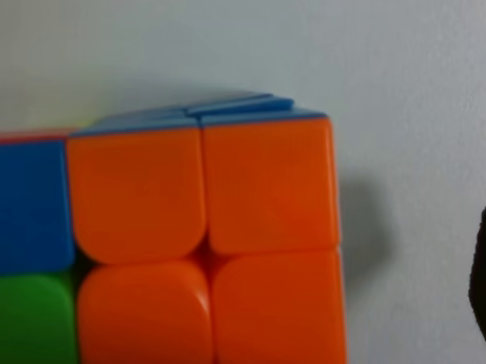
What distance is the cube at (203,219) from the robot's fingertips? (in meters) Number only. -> 0.034
